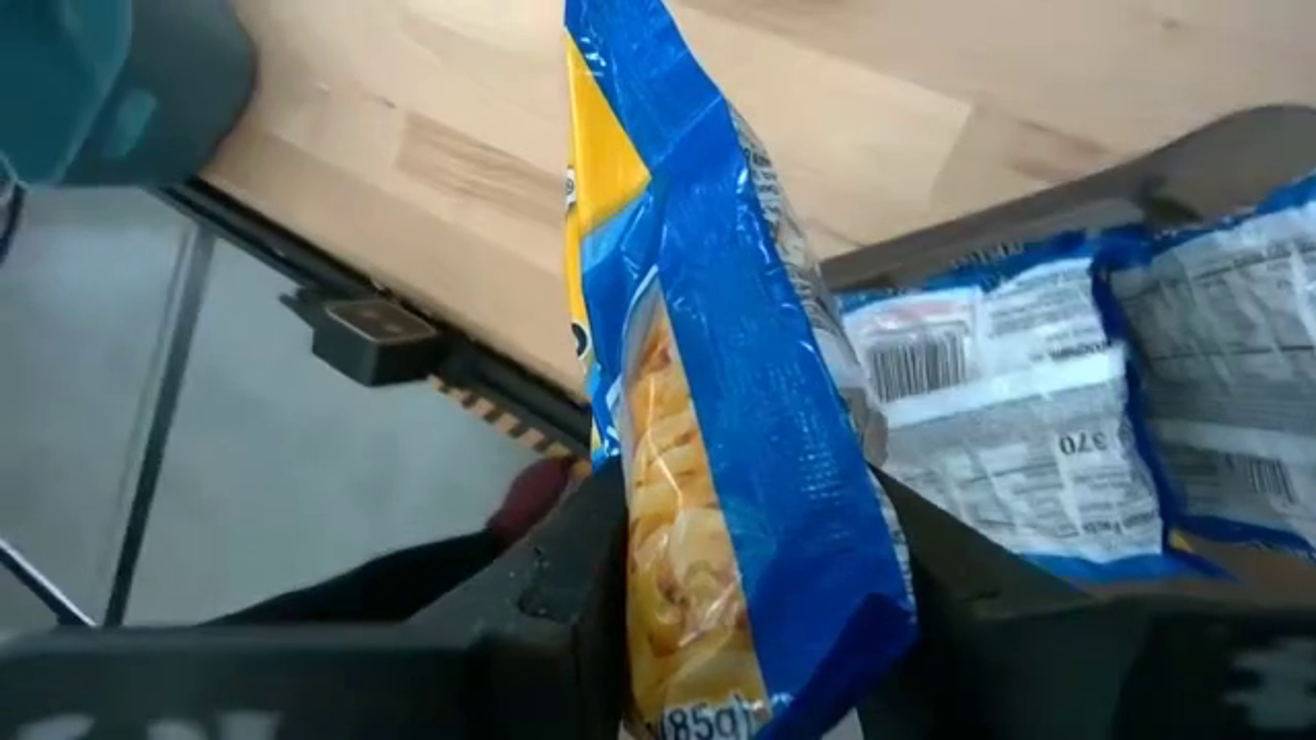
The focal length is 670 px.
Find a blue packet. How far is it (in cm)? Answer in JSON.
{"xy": [770, 603], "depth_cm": 6.6}
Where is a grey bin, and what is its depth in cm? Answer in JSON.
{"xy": [126, 70], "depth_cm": 33.8}
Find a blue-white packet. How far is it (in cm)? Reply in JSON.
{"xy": [1214, 286], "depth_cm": 16.3}
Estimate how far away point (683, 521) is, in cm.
7.2
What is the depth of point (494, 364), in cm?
36.0
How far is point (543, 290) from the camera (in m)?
0.345
